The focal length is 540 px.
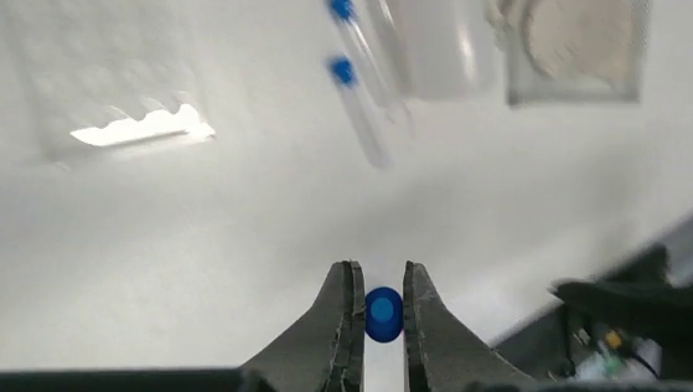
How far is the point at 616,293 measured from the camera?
0.250m

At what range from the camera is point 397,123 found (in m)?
0.400

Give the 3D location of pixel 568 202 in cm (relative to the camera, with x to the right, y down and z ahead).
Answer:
(22.1, 0.7, 51.9)

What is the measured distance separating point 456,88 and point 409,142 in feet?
0.197

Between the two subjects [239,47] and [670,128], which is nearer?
[239,47]

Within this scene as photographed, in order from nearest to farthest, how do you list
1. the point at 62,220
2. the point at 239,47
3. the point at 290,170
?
the point at 62,220 → the point at 239,47 → the point at 290,170

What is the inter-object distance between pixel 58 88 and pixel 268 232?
0.143 m

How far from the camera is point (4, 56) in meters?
0.275

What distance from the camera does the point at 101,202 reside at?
1.006ft

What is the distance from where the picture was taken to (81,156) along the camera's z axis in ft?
0.979

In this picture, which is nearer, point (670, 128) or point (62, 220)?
point (62, 220)

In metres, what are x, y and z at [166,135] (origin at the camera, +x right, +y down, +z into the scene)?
(-0.102, -0.034, 0.318)

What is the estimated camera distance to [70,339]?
12.18 inches

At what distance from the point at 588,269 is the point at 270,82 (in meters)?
0.398

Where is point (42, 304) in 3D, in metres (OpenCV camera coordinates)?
(-0.162, 0.058, 0.300)

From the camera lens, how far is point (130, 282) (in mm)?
321

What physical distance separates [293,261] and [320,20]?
0.528 ft

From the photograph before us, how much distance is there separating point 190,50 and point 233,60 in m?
0.026

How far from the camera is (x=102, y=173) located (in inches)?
12.00

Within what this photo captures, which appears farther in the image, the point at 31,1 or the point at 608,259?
the point at 608,259

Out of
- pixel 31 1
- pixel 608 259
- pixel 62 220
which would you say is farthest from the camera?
pixel 608 259

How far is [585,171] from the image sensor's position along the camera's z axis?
52.5cm

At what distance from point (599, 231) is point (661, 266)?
12.6 cm
